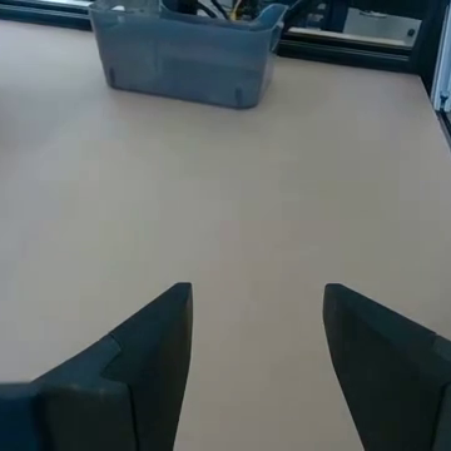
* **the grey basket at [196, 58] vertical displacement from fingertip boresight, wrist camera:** 8.2 centimeters up
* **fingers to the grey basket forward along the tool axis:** 40.2 centimeters
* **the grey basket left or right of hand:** left
